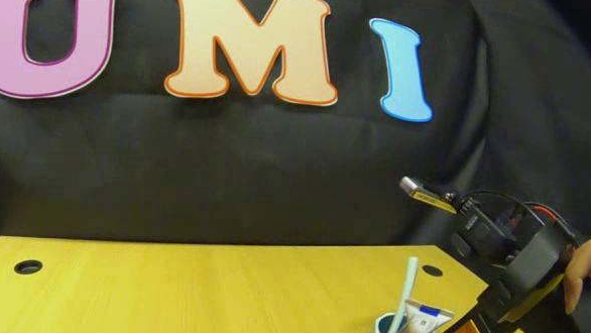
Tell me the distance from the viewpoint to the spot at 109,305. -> About 35.4 cm from the camera.
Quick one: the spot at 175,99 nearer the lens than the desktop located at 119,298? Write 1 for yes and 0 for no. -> 0
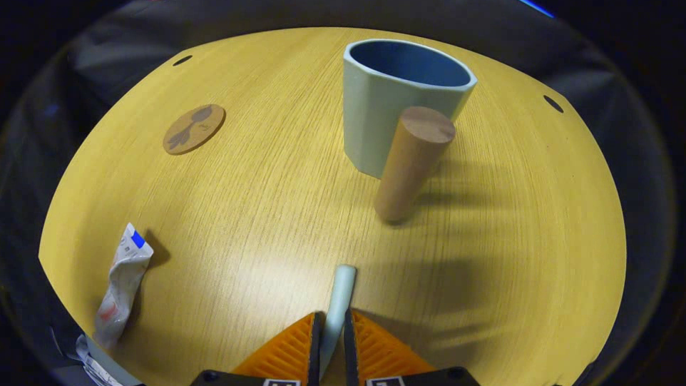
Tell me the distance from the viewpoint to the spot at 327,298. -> About 13.8 cm from the camera.
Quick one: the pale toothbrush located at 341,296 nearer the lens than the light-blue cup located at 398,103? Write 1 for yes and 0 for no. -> 0
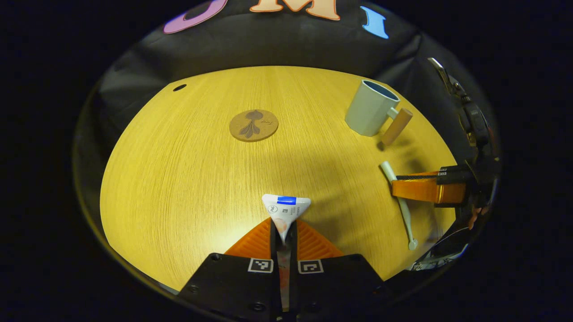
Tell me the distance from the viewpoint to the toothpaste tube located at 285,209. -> About 12.3 cm from the camera.
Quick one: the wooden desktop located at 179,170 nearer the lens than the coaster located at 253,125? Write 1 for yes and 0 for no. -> 1
